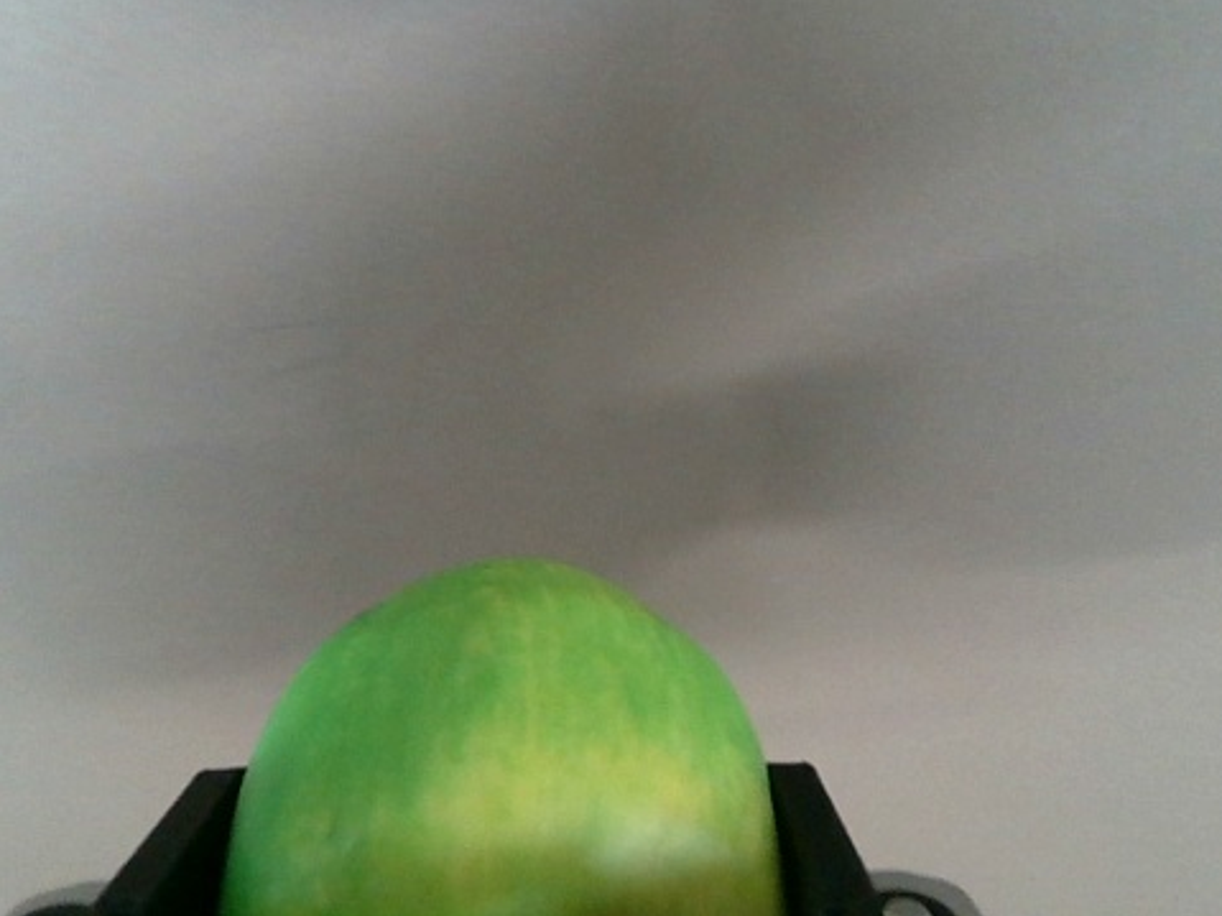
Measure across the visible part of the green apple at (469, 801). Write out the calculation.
Physical size ~ 6.7 cm
Edge pixels: (241, 801), (769, 801)
Size in the image = 769 - 241 = 528 px
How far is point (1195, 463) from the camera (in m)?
0.21
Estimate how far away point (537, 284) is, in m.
0.21
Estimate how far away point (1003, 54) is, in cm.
17.3
